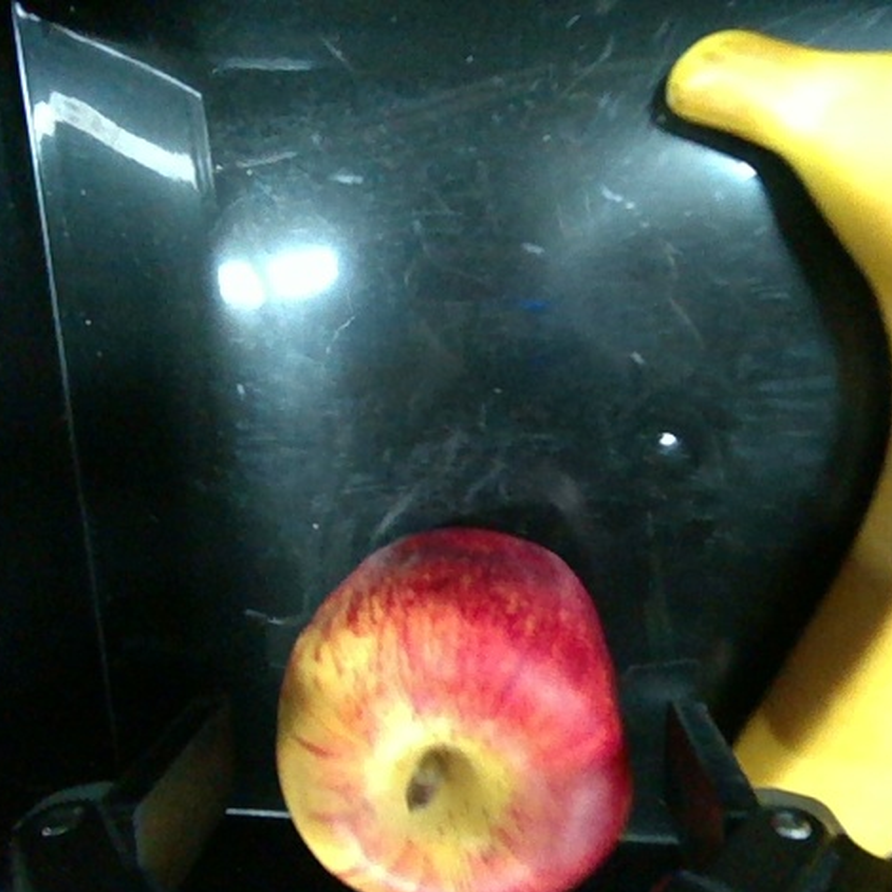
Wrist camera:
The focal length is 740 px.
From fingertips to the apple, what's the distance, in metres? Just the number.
0.045
